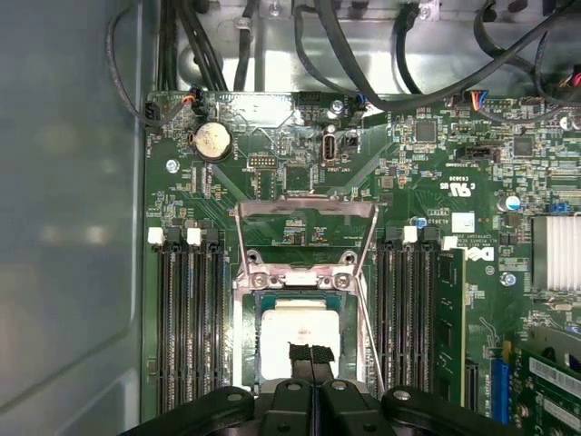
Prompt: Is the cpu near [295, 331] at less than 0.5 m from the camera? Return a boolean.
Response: true

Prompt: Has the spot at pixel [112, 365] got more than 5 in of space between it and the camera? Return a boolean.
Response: true

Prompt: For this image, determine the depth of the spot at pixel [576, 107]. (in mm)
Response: Estimated at 205 mm.

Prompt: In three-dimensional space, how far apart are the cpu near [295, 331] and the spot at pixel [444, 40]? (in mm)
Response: Estimated: 201 mm.

